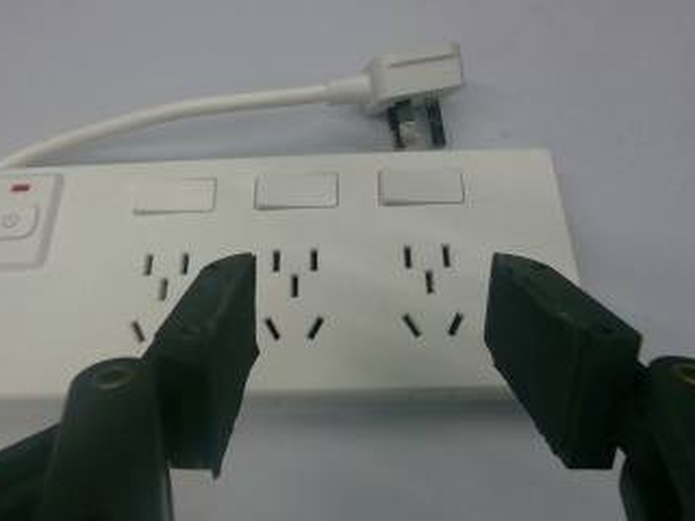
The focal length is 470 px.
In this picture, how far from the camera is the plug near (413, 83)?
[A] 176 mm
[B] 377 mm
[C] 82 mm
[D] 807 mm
A
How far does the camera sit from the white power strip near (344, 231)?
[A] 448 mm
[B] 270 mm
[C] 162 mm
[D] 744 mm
C
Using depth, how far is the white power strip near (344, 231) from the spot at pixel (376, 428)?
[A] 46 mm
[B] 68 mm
B
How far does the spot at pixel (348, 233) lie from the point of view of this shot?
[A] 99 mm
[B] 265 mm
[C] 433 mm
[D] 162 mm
D
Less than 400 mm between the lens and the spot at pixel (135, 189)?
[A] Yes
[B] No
A
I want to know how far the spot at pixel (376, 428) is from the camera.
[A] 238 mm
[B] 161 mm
B
